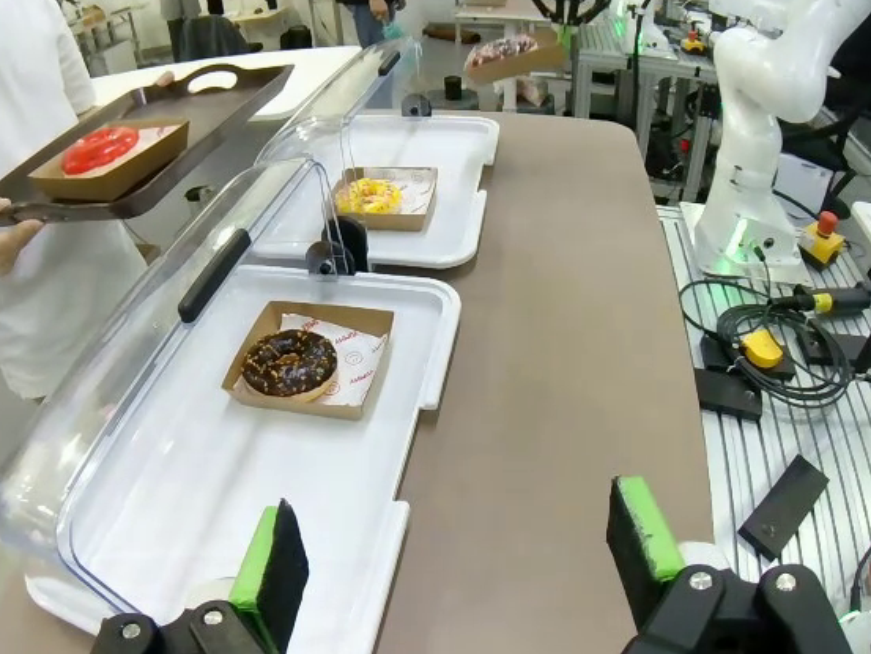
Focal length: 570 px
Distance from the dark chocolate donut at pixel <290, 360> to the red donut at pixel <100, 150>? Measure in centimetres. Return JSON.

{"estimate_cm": 28}

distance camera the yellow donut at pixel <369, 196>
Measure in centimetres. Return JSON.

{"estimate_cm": 76}

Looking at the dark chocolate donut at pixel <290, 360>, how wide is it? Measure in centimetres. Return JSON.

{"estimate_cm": 9}

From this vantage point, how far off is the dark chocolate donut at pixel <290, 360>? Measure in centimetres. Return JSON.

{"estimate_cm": 54}

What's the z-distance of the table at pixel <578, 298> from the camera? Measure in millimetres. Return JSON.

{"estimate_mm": 633}

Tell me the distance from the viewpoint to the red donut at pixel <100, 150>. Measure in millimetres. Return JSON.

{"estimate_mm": 485}

